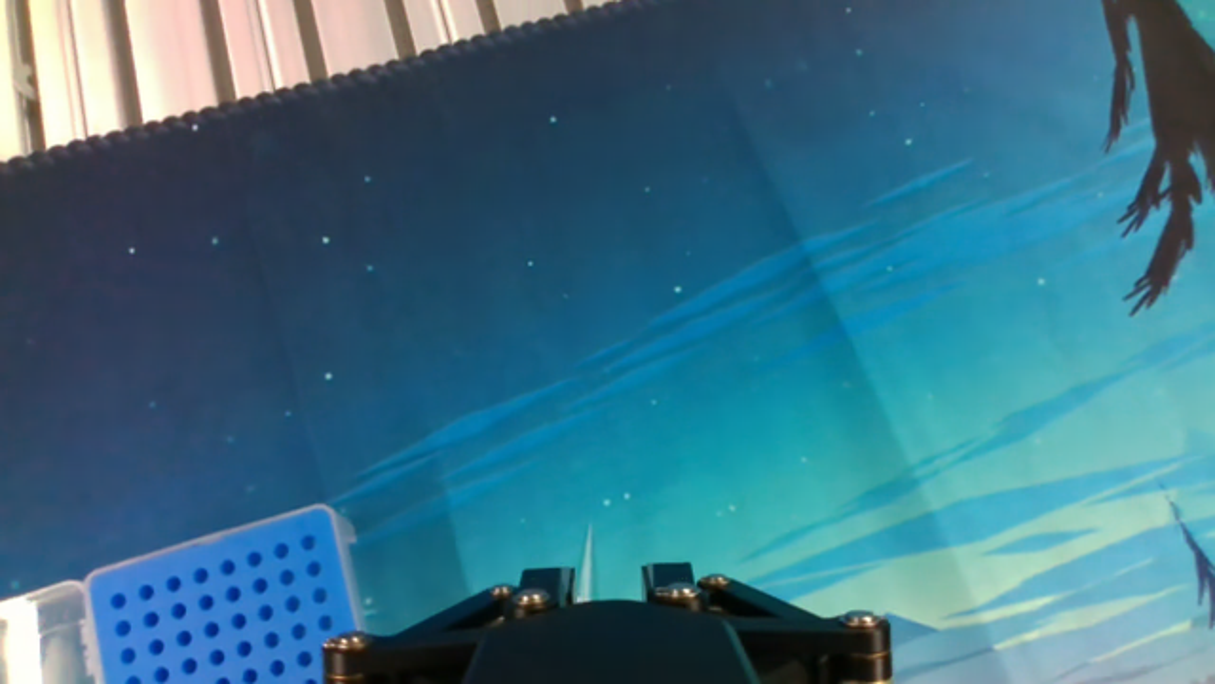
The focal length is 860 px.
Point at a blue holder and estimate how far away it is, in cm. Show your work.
Position in the image: (217, 610)
Endpoints: (93, 624), (353, 589)
Apparent span = √((353 − 93)² + (624 − 589)²) = 262 px
True span ≈ 8.4 cm
Depth = focal length × true span / apparent span = 860 × 8.4 / 262 = 27.6 cm
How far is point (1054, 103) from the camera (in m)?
0.405
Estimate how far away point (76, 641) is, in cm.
30.2
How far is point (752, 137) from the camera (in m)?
0.388
